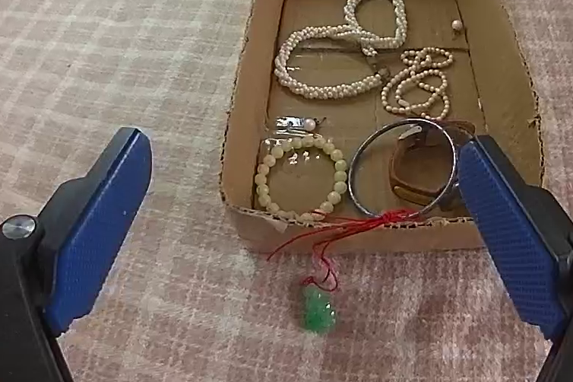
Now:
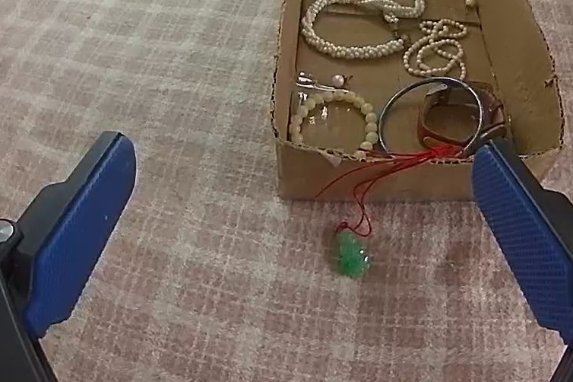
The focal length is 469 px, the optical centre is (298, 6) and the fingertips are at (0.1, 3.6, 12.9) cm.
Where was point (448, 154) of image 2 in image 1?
[405, 217]
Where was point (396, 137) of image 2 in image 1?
[367, 185]
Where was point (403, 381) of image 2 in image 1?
out of view
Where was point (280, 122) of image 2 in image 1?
[238, 179]
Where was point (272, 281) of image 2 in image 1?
[236, 335]
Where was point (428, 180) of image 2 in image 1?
[389, 240]
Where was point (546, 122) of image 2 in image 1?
[531, 168]
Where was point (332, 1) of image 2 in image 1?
[307, 36]
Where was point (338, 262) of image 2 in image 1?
[303, 317]
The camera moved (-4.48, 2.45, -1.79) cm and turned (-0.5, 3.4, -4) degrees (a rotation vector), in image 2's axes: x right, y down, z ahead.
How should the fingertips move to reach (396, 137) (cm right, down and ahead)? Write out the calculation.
Match in image 1: (367, 185)
Lens distortion: large, but it mostly cancels out here
With the camera's turn undone = (367, 185) rotated by (0.5, -3.4, 4) degrees = (326, 183)
Parallax in x = 326 - 396 = -70 px
Pixels from centre = 326 - 298 = 28 px
Depth = (focal length * move right - pixels from centre * move ahead) / parallax = (469 * (-4.48) - 28 * (-1.79)) / (-70) = (-2101.12 - (-50.12)) / (-70) = -2051 / (-70) = 29.3 cm
Right of the camera: about 6.3 cm
Down from the camera: about 8.5 cm
Offset = (right, down, depth) - fingertips = (6.3, 8.5, 29.3) - (0.1, 3.6, 12.9) = (6.2, 4.9, 16.4) cm
Between the fingers? no
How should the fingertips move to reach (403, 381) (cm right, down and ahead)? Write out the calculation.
Match in image 1: out of view, so can't triangulate
Estimated depth: about 17.8 cm
Right of the camera: about 5.3 cm
Down from the camera: about 19.2 cm
Offset = (right, down, depth) - fingertips = (5.3, 19.2, 17.8) - (0.1, 3.6, 12.9) = (5.2, 15.6, 4.9) cm
Between the fingers? no
